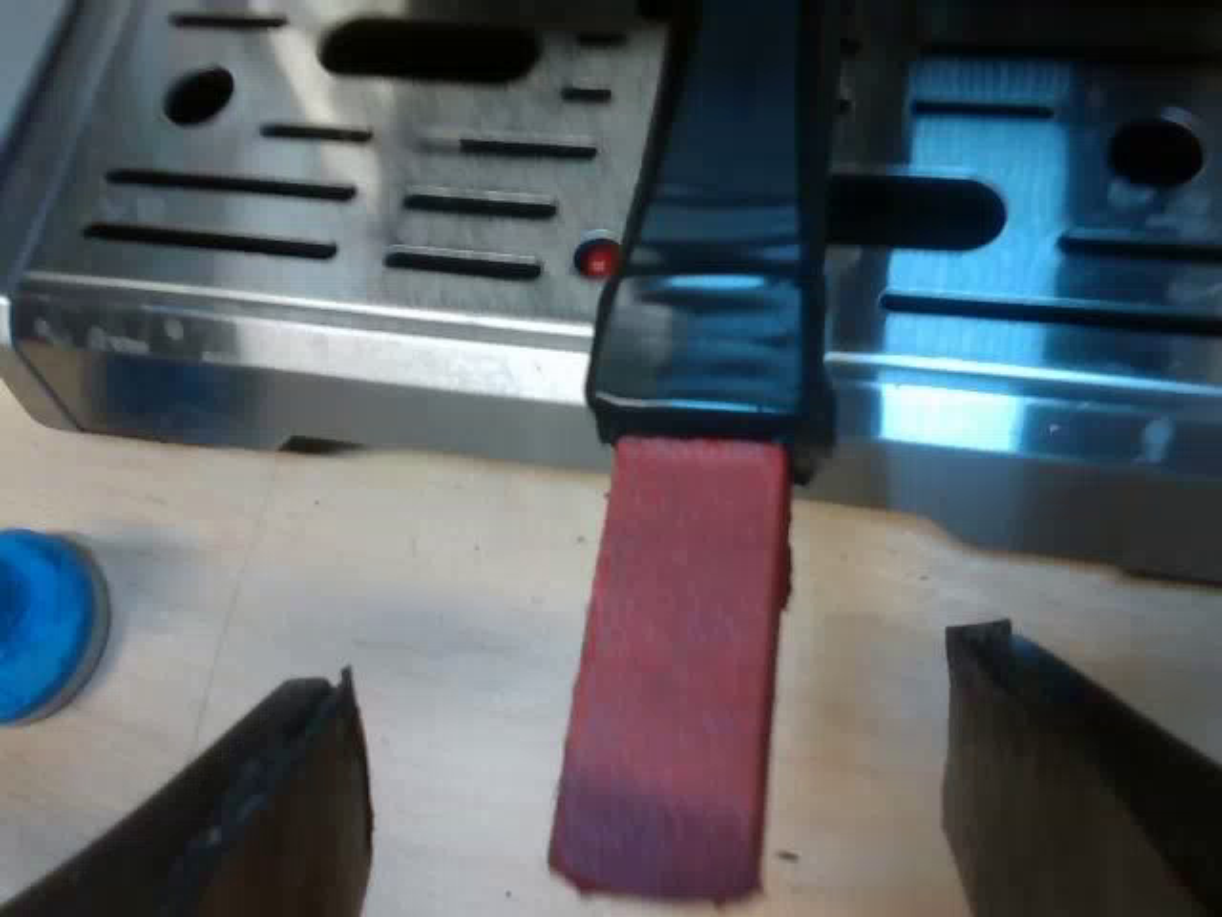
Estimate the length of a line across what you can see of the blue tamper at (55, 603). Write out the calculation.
Physical size ≈ 4.6 cm
Edge pixels: (55, 533), (55, 709)
Size in the image = 709 - 533 = 176 px
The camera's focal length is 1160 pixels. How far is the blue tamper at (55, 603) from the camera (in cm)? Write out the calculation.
Depth = focal length * physical size / size in the image = 1160 * 4.6 / 176 = 30.3 cm
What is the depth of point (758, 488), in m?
0.12
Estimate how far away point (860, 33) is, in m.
0.26
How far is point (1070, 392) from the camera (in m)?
0.23
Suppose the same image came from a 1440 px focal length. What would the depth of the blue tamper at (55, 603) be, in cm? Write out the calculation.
Depth = focal length * physical size / size in the image = 1440 * 4.6 / 176 = 37.6 cm
